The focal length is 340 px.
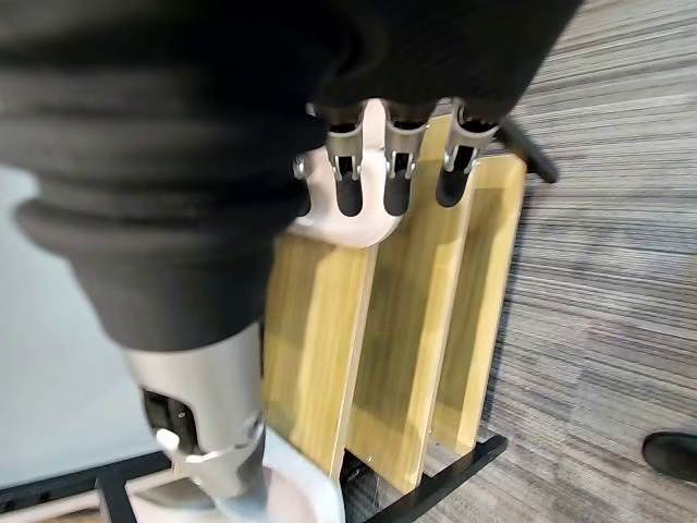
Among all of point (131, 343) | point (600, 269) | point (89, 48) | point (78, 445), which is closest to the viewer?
point (89, 48)

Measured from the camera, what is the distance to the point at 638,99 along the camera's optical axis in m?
0.522

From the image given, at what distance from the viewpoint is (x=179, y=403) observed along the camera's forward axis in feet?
0.226

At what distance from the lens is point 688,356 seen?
472 mm

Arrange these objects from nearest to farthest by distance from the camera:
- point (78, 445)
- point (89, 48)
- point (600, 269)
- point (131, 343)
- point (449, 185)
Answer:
point (89, 48) → point (131, 343) → point (449, 185) → point (78, 445) → point (600, 269)

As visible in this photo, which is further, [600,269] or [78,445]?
[600,269]

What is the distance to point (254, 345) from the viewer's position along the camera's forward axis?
0.072m

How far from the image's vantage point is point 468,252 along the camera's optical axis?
598 mm

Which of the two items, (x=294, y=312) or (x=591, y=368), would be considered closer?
(x=294, y=312)

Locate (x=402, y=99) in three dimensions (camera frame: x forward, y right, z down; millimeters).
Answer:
(76, 16, -39)

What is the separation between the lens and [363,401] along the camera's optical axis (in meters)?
0.526

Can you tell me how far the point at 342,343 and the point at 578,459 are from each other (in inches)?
19.49

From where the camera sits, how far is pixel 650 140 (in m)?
0.512

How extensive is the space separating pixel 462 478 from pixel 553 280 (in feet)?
1.181

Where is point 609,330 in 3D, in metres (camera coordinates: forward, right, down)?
(0.538, 0.437, 0.084)

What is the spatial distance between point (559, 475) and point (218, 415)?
2.330 feet

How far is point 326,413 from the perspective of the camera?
360 mm

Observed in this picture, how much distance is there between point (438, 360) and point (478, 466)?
24.4 cm

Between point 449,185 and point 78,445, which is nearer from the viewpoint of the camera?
point 449,185

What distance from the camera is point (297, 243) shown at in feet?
1.358

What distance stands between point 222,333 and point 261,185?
0.091 ft

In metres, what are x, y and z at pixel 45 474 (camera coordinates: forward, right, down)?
(0.376, -0.316, 0.219)

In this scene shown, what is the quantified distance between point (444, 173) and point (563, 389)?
57.1 cm
